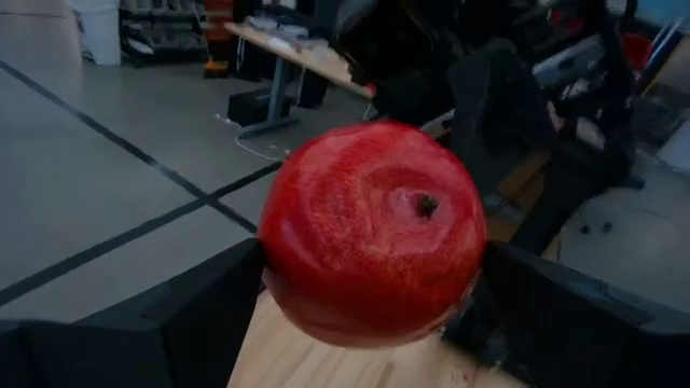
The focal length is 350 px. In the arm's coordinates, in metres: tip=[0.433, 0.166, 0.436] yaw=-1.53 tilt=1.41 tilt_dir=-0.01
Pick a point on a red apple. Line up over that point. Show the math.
Red apple: at (372, 230)
Where the gripper would land: (379, 258)
Gap right in the picture ≈ -0.008 m
Gap up in the picture ≈ -0.009 m, after correcting for the viewing angle (in raw pixels, the point is above the landing spot)
Picture right, in the arm's axes = (cos(yaw), sin(yaw)) = (cos(-1.53), sin(-1.53)) = (0.041, -0.999)
Picture up, in the arm's axes = (-sin(yaw), cos(yaw)) = (0.999, 0.041)
Move = gap right × picture right + gap up × picture up = -0.008 × (0.041, -0.999) + (-0.009) × (0.999, 0.041) = (-0.009, 0.008) m
New position = tip + move = (0.433, 0.166) + (-0.009, 0.008) = (0.424, 0.174) m
Distance to move = √((-0.009)² + 0.008²) = 0.012 m
Lined up before the move (within 0.02 m)? 0.012 < 0.02, so yes
